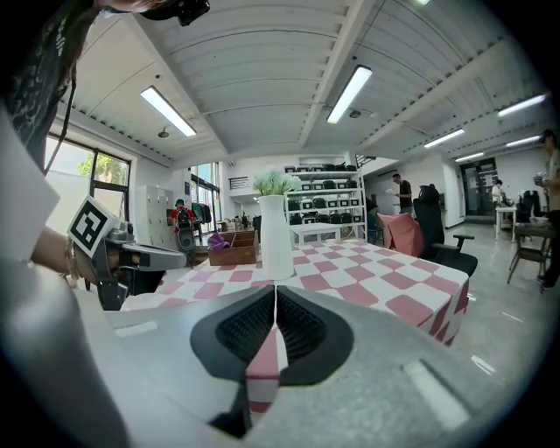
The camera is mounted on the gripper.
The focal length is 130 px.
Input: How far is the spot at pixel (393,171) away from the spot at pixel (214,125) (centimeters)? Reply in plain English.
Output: Measured point to point, the spot at pixel (393,171) and the spot at pixel (214,125) are 616.7 cm apart.
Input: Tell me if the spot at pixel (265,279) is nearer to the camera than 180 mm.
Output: no
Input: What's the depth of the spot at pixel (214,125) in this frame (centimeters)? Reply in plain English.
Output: Along the camera's viewing axis, the spot at pixel (214,125) is 216.7 cm out.
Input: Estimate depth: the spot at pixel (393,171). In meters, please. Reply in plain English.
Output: From the viewpoint of this photo, the spot at pixel (393,171) is 4.048 m away.
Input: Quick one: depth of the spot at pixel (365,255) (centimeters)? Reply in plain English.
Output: The spot at pixel (365,255) is at a depth of 44.9 cm.
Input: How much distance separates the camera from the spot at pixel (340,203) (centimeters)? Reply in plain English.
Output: The distance from the camera to the spot at pixel (340,203) is 292.8 cm.
